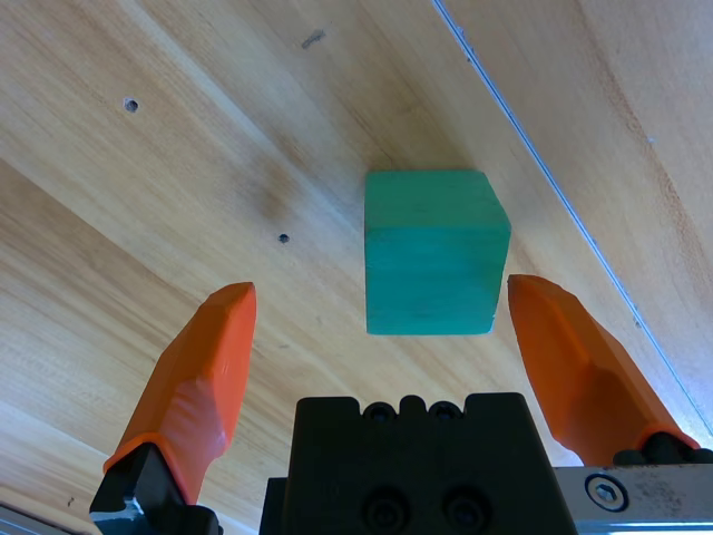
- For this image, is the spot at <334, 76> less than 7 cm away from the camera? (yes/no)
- No
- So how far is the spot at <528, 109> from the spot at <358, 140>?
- Roughly 56 mm
